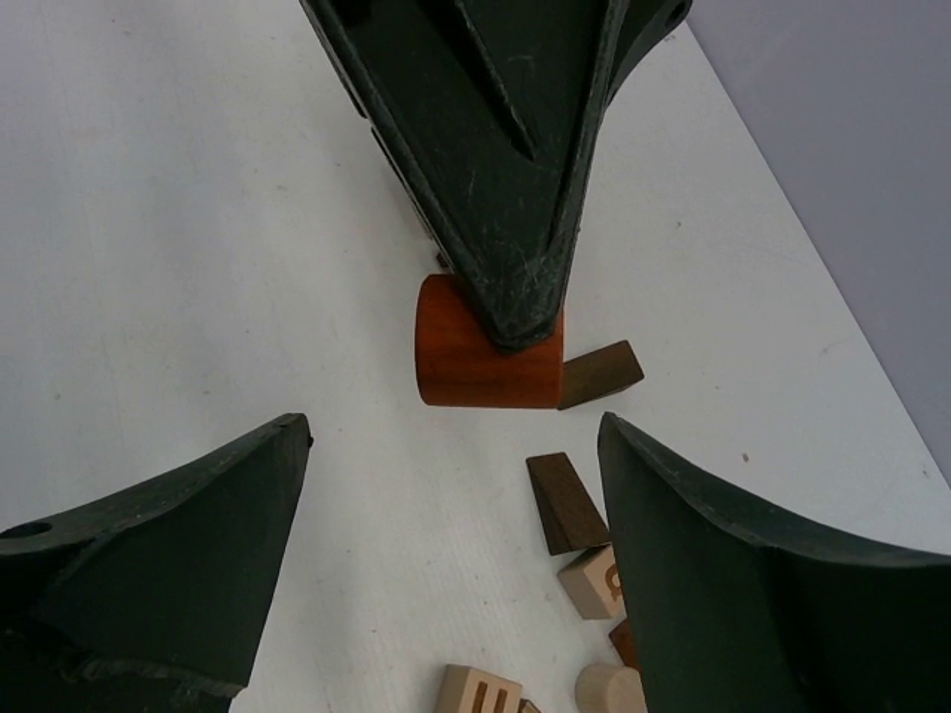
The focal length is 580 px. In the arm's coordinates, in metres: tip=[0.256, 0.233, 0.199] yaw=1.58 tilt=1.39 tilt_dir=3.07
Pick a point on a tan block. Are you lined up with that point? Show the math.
Tan block: pixel (589, 580)
Going straight down, the gripper lands at: (451, 429)
Error right in the picture: about 0.137 m
Error up in the picture: about -0.011 m
Picture right, in the arm's axes = (cos(yaw), sin(yaw)) = (cos(1.58), sin(1.58)) = (-0.009, 1.000)
Picture up, in the arm's axes = (-sin(yaw), cos(yaw)) = (-1.000, -0.009)
Move = error right * picture right + error up * picture up = 0.137 * (-0.009, 1.000) + (-0.011) * (-1.000, -0.009) = (0.010, 0.137) m
Target = tip + move = (0.256, 0.233) + (0.010, 0.137) = (0.266, 0.370) m
Length of the move = sqrt(0.010^2 + 0.137^2) = 0.137 m
Lined up (within 0.02 m)? 0.137 >= 0.02, so no
